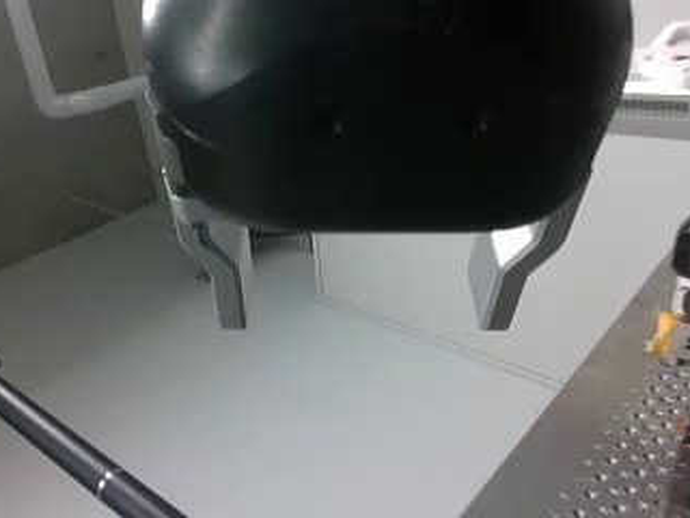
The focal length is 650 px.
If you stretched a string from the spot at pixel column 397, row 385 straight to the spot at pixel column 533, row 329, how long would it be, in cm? They're about 35.6 cm apart.
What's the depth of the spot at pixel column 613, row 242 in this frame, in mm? Around 1338 mm.
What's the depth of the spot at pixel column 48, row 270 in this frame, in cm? About 232.1 cm.
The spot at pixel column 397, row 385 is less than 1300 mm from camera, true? nope
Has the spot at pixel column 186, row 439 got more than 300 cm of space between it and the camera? nope
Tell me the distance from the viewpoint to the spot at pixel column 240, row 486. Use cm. It's about 139.0 cm away.
